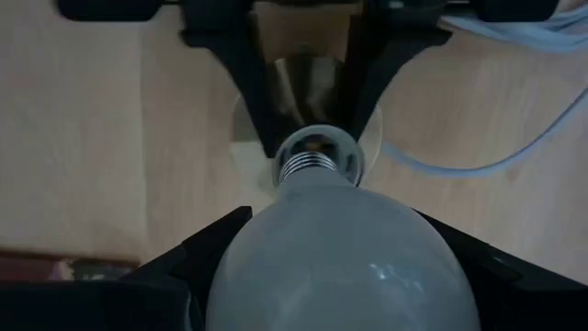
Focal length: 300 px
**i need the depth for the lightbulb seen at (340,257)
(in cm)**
~6.4 centimeters

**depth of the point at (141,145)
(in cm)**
~20.6 centimeters

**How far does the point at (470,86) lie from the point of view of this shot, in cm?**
~20.0 centimeters

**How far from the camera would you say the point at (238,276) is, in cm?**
~6.6 centimeters

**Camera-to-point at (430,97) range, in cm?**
~20.1 centimeters

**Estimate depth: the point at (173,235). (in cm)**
~22.7 centimeters

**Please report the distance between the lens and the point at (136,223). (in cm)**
~22.3 centimeters

